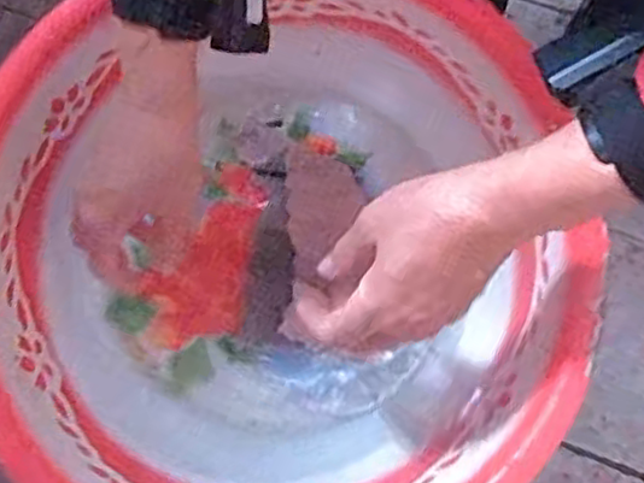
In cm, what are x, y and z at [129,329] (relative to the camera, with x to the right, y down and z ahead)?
(-14.0, 6.2, 59.0)

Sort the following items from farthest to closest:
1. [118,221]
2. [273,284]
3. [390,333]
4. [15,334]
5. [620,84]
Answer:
[273,284] → [15,334] → [118,221] → [390,333] → [620,84]

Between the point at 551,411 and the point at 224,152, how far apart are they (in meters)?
0.285

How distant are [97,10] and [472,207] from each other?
283mm

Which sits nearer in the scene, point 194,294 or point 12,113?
point 12,113

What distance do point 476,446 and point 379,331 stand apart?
0.373 ft

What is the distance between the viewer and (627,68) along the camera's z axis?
1.228ft

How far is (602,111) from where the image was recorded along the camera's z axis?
0.378 meters

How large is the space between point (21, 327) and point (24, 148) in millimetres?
117

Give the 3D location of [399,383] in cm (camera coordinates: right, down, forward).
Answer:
(5.3, 9.7, 57.8)

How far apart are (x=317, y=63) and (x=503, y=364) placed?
0.816ft

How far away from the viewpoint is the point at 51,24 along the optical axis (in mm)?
496

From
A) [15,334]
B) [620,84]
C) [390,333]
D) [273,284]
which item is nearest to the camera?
[620,84]

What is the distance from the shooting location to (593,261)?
466 millimetres

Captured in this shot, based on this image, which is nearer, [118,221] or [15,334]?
[118,221]

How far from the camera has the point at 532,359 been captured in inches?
19.82

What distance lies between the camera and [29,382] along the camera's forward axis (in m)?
0.520

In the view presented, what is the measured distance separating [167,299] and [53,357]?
0.090 m

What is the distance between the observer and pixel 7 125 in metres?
0.505

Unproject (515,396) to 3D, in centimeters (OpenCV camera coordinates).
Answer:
(11.3, 8.9, 49.5)

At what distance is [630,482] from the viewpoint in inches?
43.58

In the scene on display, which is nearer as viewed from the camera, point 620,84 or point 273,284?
point 620,84

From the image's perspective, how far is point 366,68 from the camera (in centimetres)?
59.5
